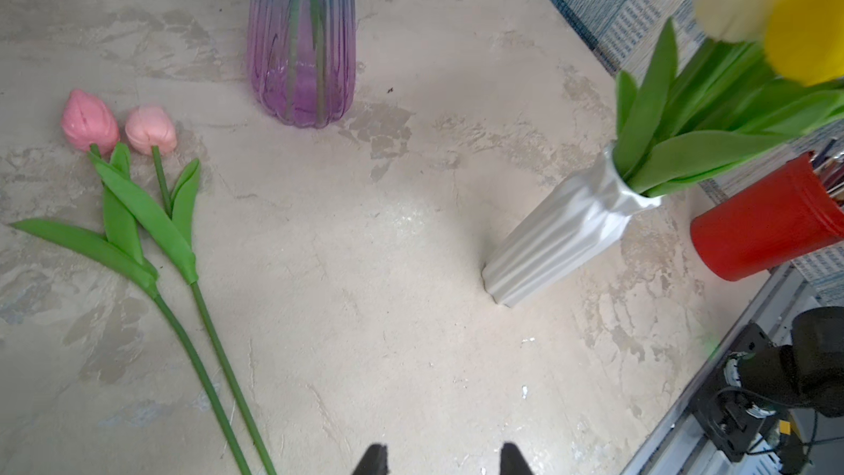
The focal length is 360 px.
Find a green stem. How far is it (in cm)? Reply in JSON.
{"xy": [157, 159], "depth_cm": 30.5}
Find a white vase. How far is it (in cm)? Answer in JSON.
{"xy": [572, 226], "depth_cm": 26.6}
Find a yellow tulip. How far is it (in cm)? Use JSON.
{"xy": [841, 20], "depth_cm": 11.6}
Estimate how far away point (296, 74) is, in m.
0.334
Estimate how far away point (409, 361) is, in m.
0.324
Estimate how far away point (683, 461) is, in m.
0.383
